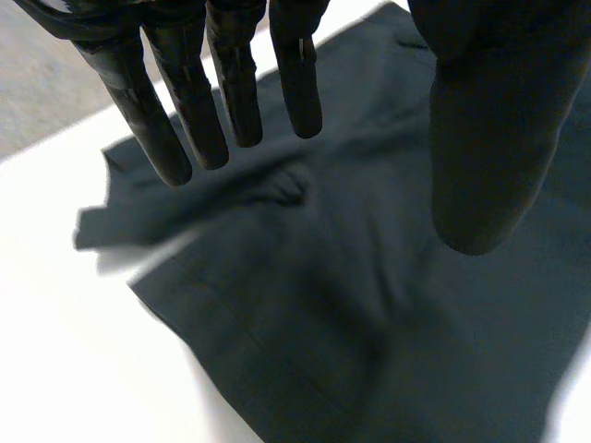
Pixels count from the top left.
Depth of pixel (x=26, y=33) from the viewer?
a) 176 millimetres b) 1111 millimetres c) 325 millimetres d) 601 millimetres
d) 601 millimetres

How much is the distance from pixel (x=31, y=149) to pixel (x=90, y=140)?
a) 318 millimetres b) 200 millimetres c) 126 millimetres
c) 126 millimetres

Based on this photo, what's the distance between pixel (x=26, y=45) and pixel (x=54, y=49)?
a) 190 millimetres b) 40 millimetres c) 87 millimetres
b) 40 millimetres

